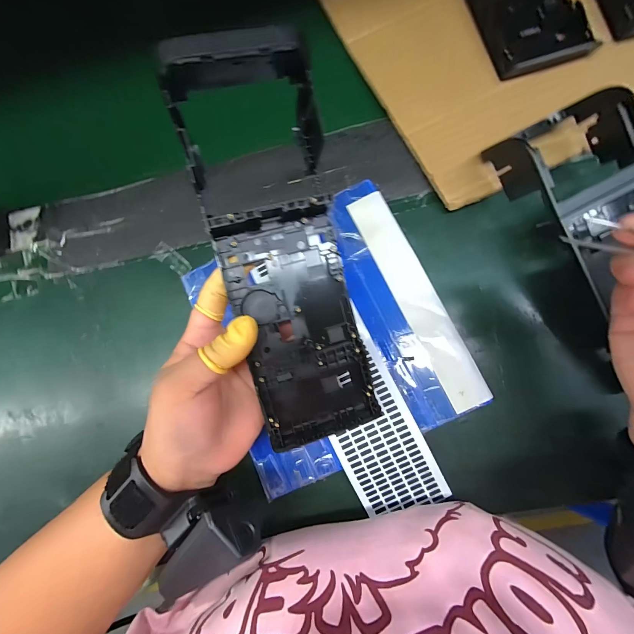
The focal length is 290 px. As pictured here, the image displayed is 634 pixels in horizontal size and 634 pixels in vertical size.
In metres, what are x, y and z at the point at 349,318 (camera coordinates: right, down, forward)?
(0.021, 0.001, 0.194)

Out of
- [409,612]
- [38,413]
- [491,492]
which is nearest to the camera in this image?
[409,612]

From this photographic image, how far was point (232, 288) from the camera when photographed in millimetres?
180

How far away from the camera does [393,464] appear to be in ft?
0.73

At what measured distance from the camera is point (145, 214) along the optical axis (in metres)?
0.29

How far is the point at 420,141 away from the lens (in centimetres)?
26.0

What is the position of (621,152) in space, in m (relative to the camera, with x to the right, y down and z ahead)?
(0.215, -0.117, 0.212)

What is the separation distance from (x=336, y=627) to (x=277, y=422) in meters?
0.10

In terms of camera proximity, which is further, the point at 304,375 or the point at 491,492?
the point at 491,492

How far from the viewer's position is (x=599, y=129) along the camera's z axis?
21.9 cm

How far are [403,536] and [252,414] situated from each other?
4.77 inches

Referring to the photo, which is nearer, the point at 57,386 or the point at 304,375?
the point at 304,375

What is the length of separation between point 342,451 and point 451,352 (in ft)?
0.38

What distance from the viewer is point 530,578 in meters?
0.15

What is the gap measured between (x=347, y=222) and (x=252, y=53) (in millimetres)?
136

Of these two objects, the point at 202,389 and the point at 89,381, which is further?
the point at 89,381

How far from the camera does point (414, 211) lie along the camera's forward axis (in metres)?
0.26

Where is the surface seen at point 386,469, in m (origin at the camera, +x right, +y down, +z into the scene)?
(0.053, 0.116, 0.224)

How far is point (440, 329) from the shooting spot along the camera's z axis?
236 millimetres

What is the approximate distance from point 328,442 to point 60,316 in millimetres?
278

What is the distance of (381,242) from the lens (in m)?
0.25

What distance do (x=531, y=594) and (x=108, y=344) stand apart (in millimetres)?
345

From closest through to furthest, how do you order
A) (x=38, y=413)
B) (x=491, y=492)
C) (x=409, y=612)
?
(x=409, y=612) → (x=491, y=492) → (x=38, y=413)
